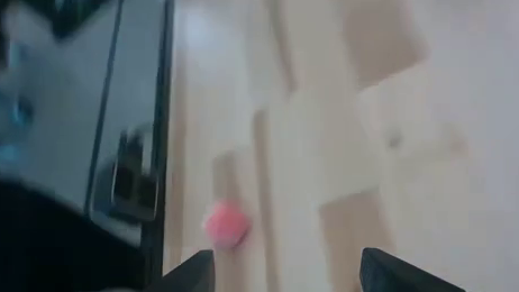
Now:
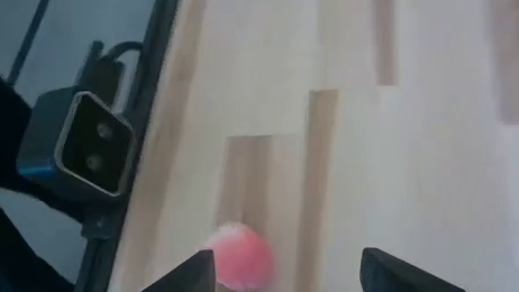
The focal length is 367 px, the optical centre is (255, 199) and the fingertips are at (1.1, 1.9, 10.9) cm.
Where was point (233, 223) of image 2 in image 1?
[219, 201]
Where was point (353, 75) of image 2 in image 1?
[272, 95]
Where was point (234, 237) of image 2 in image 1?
[220, 208]
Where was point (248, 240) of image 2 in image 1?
[228, 207]
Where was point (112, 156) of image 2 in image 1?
[146, 195]
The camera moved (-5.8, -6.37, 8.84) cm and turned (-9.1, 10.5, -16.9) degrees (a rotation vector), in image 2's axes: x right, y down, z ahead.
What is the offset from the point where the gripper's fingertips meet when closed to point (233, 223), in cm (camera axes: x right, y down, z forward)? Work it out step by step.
Same point in image 1: (219, 201)
Lens distortion: small
Without the rotation = (219, 201) rotated by (9.1, -10.5, 16.9) degrees = (159, 121)
Disparity in y = 121 - 223 = -102 px
Pixels from centre = 121 - 199 = -78 px
Depth = (focal length * move down - pixels from centre * move ahead) / disparity = (367 * (-6.37) - (-78) * 8.84) / (-102) = (-2337.79 - (-689.52)) / (-102) = -1648.27 / (-102) = 16.2 cm
Right of the camera = (x - centre x) * depth / focal length = (233 - 255) * 16.2 / 367 = -1.0 cm
Down from the camera = (y - centre y) * depth / focal length = (223 - 199) * 16.2 / 367 = 1.1 cm
Offset = (right, down, depth) - fingertips = (-1.0, 1.1, 16.2) - (1.1, 1.9, 10.9) = (-2.1, -0.8, 5.3) cm
Between the fingers? no
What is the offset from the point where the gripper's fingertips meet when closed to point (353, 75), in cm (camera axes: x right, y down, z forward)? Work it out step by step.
Same point in image 1: (272, 95)
Lens distortion: small
Without the rotation = (272, 95) rotated by (9.1, -10.5, 16.9) degrees = (245, 29)
Disparity in x = 245 - 353 = -108 px
Pixels from centre = 245 - 255 = -10 px
Depth = (focal length * move right - pixels from centre * move ahead) / disparity = (367 * (-5.8) - (-10) * 8.84) / (-108) = (-2128.6 - (-88.4)) / (-108) = -2040.2 / (-108) = 18.9 cm
Right of the camera = (x - centre x) * depth / focal length = (353 - 255) * 18.9 / 367 = 5.0 cm
Down from the camera = (y - centre y) * depth / focal length = (75 - 199) * 18.9 / 367 = -6.4 cm
Offset = (right, down, depth) - fingertips = (5.0, -6.4, 18.9) - (1.1, 1.9, 10.9) = (3.9, -8.3, 8.0) cm
Between the fingers? no
